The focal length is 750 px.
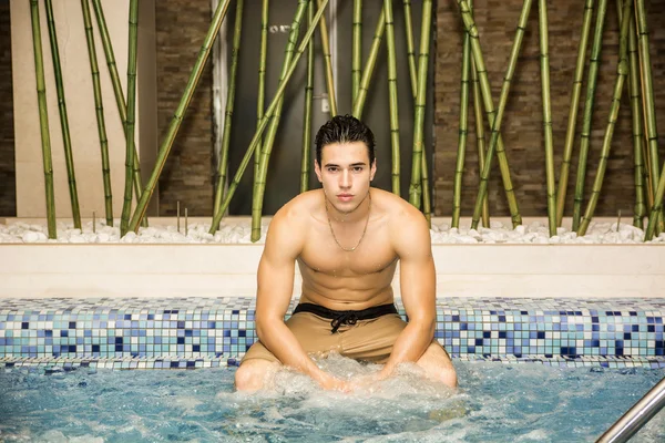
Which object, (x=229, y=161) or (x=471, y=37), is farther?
(x=229, y=161)

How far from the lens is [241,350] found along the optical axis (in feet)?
9.32

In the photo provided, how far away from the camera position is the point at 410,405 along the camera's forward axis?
208cm

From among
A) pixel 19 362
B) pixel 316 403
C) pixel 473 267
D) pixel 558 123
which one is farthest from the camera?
pixel 558 123

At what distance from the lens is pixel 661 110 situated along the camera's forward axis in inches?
204

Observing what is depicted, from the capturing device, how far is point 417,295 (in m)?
2.25

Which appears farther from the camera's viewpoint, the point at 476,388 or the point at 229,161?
the point at 229,161

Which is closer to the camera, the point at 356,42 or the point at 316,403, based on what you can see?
the point at 316,403

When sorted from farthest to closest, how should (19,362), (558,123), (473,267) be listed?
(558,123) > (473,267) > (19,362)

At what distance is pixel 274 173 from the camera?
17.9 ft

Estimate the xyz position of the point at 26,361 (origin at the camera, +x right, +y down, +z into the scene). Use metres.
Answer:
(-1.11, 0.51, 2.71)

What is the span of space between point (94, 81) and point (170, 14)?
1674 millimetres

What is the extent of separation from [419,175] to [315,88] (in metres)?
2.18

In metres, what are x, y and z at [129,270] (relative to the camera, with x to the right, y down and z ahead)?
(-0.89, 0.22, 3.27)

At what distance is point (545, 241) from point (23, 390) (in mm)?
2241

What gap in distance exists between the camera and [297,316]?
2482 mm

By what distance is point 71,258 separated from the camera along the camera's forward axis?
3.27 meters

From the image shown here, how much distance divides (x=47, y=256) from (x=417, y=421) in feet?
6.46

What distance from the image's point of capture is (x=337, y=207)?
216 centimetres

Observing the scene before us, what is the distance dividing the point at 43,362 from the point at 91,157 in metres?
2.10

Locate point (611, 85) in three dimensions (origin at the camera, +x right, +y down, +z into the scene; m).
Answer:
(1.93, -0.94, 5.19)

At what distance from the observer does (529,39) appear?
17.0 feet

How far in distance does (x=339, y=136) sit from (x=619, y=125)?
144 inches
